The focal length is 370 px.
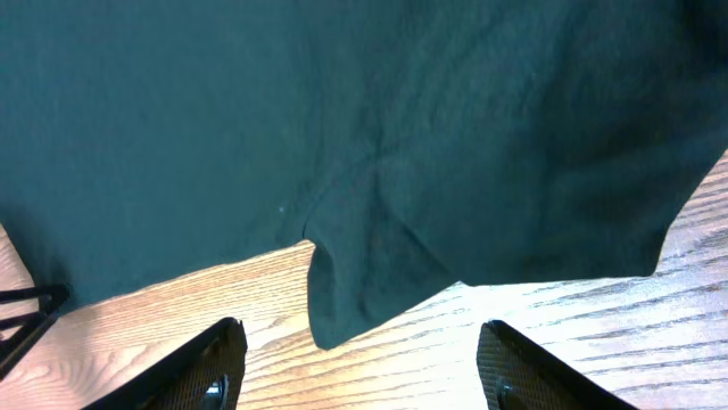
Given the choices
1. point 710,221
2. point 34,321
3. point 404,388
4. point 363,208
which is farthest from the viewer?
point 34,321

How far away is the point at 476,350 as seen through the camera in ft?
0.641

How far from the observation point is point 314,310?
234 millimetres

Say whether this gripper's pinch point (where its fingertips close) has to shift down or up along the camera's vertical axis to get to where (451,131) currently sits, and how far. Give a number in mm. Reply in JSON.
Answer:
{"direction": "up", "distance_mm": 67}

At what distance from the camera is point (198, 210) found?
0.251m

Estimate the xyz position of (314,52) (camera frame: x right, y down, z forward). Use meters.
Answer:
(-0.022, -0.073, 0.180)

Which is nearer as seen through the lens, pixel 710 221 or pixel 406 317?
pixel 710 221

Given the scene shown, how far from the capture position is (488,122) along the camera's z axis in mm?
156

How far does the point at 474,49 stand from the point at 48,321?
428 millimetres

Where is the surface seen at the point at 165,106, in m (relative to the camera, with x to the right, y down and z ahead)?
(-0.124, -0.062, 0.233)

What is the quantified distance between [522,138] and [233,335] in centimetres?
13.1

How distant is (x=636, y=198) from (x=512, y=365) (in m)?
0.107

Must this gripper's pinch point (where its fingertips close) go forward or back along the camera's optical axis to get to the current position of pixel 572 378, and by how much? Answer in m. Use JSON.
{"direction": "back", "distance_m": 0.032}

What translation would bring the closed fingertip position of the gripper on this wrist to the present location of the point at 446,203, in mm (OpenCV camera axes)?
(41, -35, 81)

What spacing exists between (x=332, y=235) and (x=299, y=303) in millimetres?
61

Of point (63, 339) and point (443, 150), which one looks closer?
point (443, 150)

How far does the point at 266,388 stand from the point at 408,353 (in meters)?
0.136

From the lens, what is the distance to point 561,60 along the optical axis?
0.139 m

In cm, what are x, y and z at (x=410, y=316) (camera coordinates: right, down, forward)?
(2.8, 6.3, 20.6)

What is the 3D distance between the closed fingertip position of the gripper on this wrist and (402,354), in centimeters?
13.6

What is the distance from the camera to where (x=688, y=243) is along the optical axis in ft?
0.460

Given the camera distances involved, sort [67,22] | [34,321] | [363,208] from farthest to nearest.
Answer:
1. [34,321]
2. [67,22]
3. [363,208]

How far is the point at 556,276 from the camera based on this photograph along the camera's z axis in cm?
16.5

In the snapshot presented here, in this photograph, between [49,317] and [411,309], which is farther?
[49,317]

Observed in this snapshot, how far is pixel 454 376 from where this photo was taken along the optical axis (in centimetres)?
20.6

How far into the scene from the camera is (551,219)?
6.23 inches

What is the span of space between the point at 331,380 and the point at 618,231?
19.5 cm
